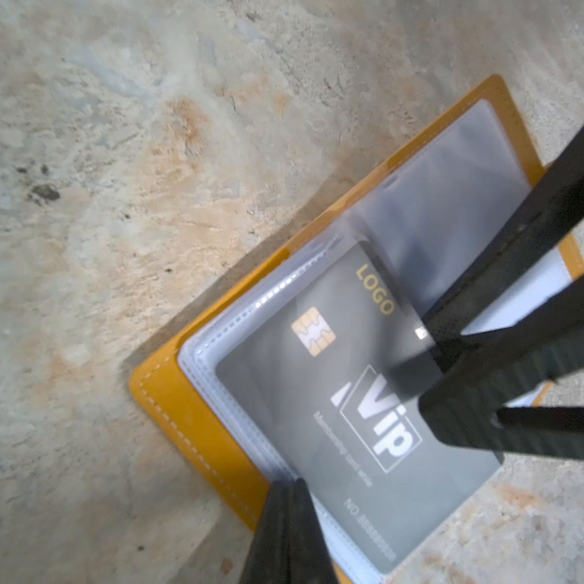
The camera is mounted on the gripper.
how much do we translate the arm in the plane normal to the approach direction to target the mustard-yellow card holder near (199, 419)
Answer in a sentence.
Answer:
Correction is 23 mm to the left and 23 mm up.
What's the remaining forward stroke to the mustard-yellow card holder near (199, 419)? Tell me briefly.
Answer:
Approximately 6 mm.
